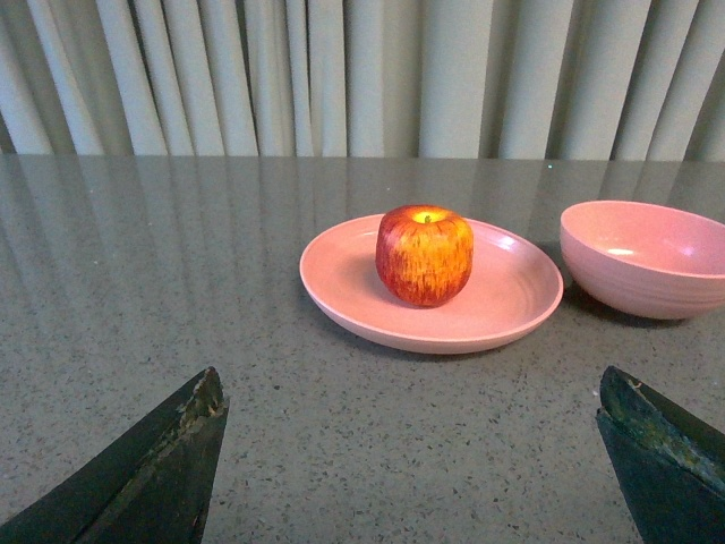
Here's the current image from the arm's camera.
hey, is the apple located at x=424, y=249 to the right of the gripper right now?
Yes
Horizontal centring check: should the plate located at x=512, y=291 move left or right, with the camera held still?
left
